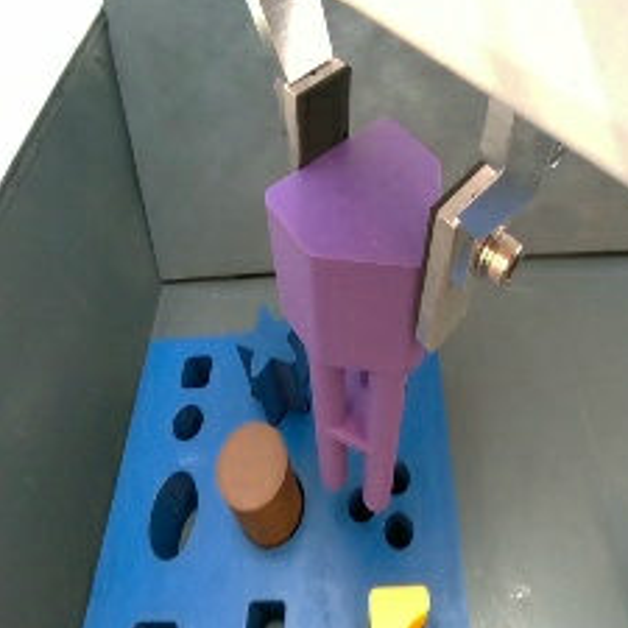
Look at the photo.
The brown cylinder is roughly 3.6 cm across.
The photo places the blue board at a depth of 26.6 cm.
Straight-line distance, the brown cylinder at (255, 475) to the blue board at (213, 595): 7.1 cm.
